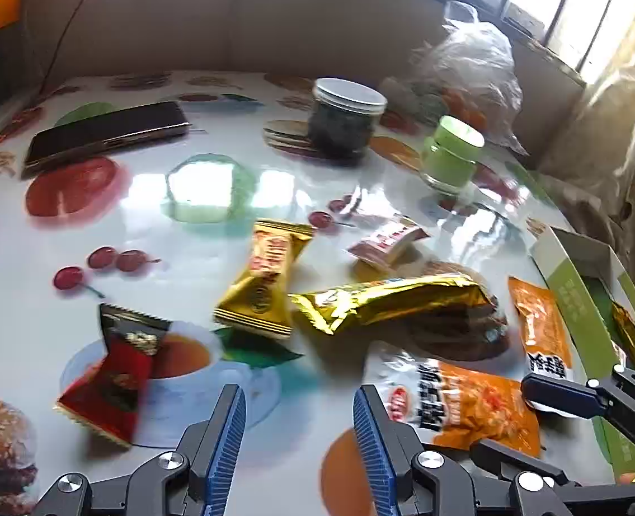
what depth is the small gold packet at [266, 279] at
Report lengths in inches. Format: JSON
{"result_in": 6.9}
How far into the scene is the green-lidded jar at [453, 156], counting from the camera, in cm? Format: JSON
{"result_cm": 30.3}
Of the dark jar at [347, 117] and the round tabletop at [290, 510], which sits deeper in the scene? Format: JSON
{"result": "dark jar"}
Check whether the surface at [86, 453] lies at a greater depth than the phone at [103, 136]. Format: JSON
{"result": false}
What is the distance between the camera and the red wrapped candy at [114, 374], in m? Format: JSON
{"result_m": 0.120}
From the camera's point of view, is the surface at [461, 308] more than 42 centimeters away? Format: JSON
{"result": false}
